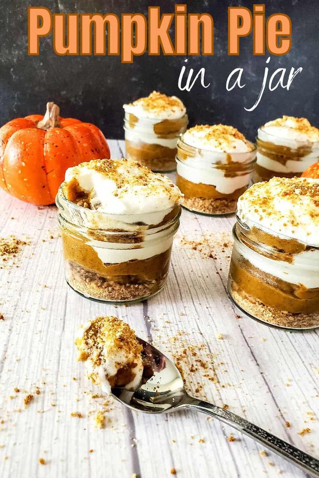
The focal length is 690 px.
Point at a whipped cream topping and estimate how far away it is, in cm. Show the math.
Location: (124, 188)
Opposite edges: (66, 173), (180, 200)
Apparent span = √((180 − 66)² + (200 − 173)²) = 117 px
Physical span ≈ 6.8 cm
Distance = focal length × physical span ÷ apparent span = 690 × 6.8 ÷ 117 = 40.1 cm
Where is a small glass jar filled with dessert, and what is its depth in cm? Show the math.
Location: (116, 228)
Opposite edges: (114, 159), (121, 301)
Apparent span = √((121 − 114)² + (301 − 159)²) = 142 px
Physical span ≈ 8.3 cm
Distance = focal length × physical span ÷ apparent span = 690 × 8.3 ÷ 142 = 40.3 cm
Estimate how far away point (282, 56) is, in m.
0.680
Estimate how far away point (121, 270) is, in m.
0.403
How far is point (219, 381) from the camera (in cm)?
37.1
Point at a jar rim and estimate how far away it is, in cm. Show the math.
Location: (218, 152)
Opposite edges: (177, 145), (254, 153)
Apparent span = √((254 − 177)² + (153 − 145)²) = 77 px
Physical span ≈ 5.7 cm
Distance = focal length × physical span ÷ apparent span = 690 × 5.7 ÷ 77 = 51.1 cm
